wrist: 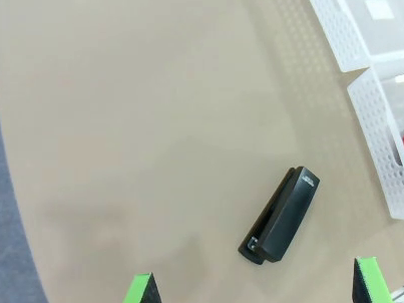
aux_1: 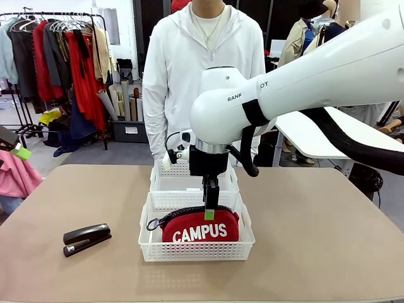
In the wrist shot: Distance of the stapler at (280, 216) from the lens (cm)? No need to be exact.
Roughly 37 cm.
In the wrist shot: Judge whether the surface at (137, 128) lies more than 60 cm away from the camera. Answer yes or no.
No.
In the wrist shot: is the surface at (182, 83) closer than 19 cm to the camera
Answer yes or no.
No.
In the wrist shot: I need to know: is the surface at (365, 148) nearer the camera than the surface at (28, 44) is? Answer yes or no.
No.
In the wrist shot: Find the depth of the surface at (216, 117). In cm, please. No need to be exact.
Roughly 42 cm.
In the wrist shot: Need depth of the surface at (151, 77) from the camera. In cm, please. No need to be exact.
Roughly 42 cm.
